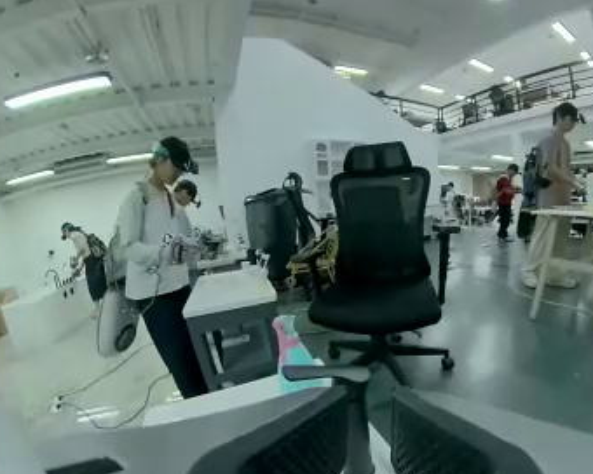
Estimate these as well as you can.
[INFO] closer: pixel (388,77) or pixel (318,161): pixel (318,161)
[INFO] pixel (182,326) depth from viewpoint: 129 cm
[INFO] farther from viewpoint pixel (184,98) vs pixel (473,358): pixel (184,98)
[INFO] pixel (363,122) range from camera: 422 cm
